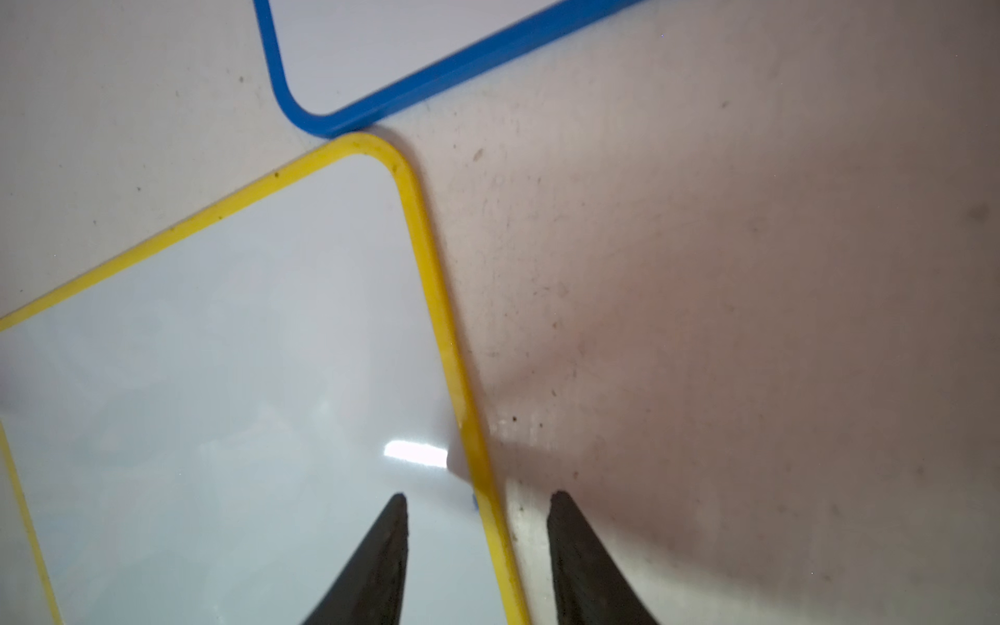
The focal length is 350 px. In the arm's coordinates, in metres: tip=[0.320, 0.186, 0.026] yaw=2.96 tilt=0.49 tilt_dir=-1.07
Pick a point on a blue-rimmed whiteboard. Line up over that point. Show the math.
Blue-rimmed whiteboard: pixel (359, 57)
Where the gripper would land: (505, 474)
Error right in the picture ≈ -0.047 m
Error up in the picture ≈ 0.125 m
Picture right, in the arm's axes = (cos(yaw), sin(yaw)) = (cos(2.96), sin(2.96)) = (-0.984, 0.181)
Picture up, in the arm's axes = (-sin(yaw), cos(yaw)) = (-0.181, -0.984)
Move = error right × picture right + error up × picture up = -0.047 × (-0.984, 0.181) + 0.125 × (-0.181, -0.984) = (0.024, -0.132) m
New position = tip + move = (0.320, 0.186) + (0.024, -0.132) = (0.344, 0.054) m
Distance to move = √(0.024² + (-0.132)²) = 0.134 m
Already lined up (within 0.02 m)? 0.134 ≥ 0.02, so no
